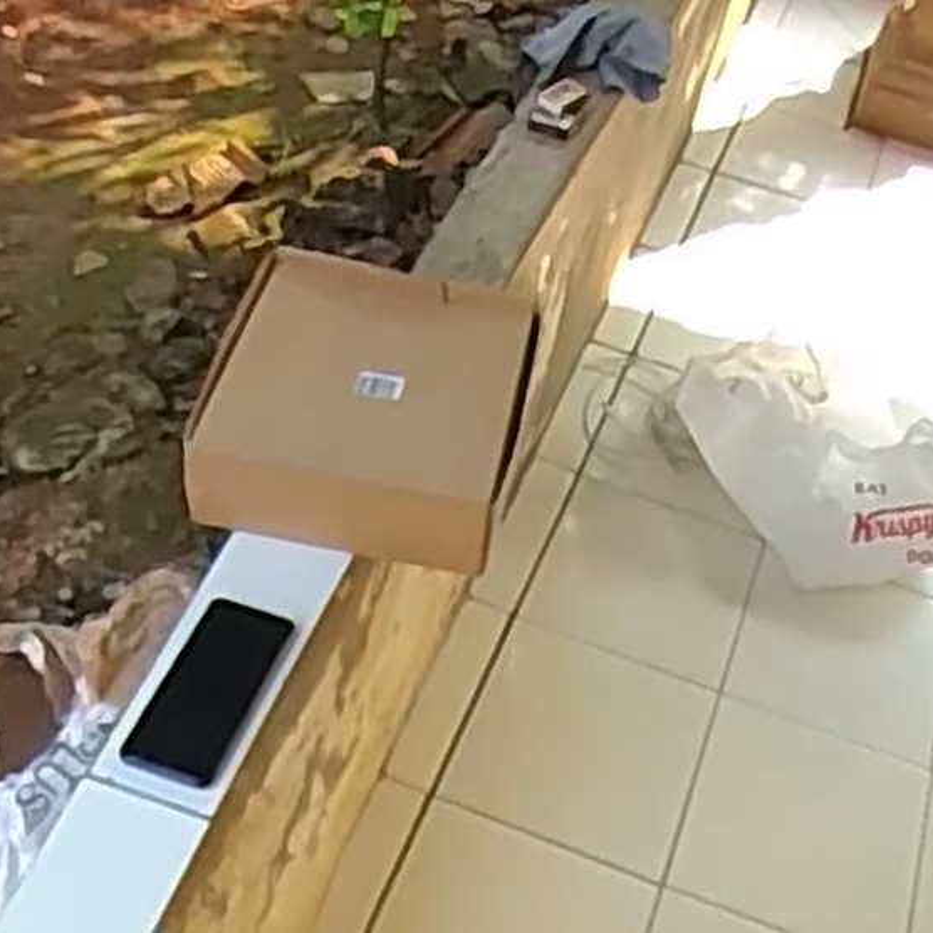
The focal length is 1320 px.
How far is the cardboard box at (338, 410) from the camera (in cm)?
118.8
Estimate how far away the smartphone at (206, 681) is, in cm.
103.0
